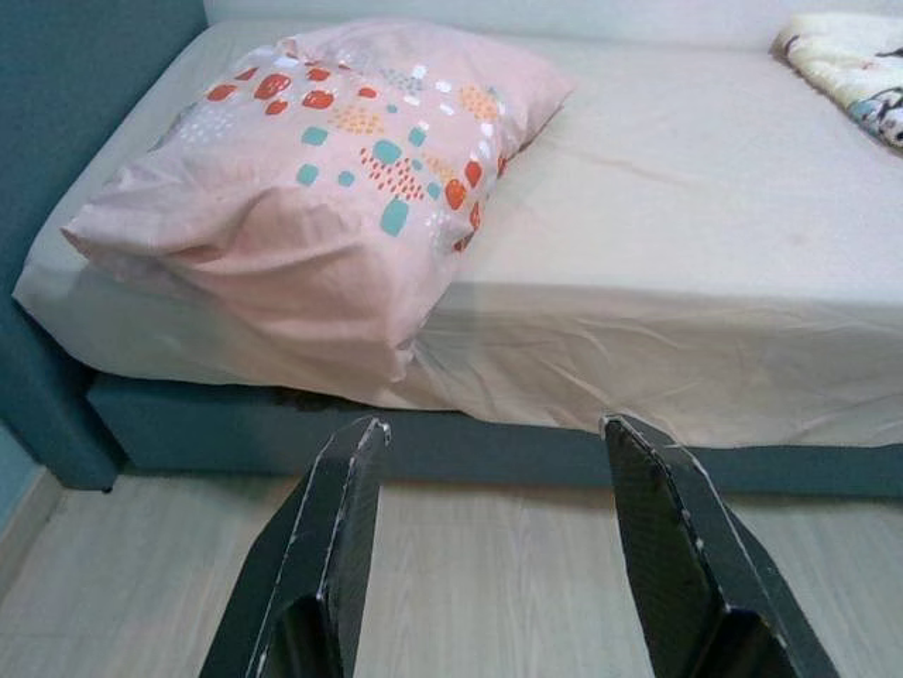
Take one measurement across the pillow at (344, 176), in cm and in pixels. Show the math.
Actual size ≈ 33.2 cm
Endpoints: (205, 95), (465, 247)
Size in pixels = sqrt((465 - 205)^2 + (247 - 95)^2) = 301 px
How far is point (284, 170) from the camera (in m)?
0.544
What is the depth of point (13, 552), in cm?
83.4
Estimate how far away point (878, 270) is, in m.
0.694
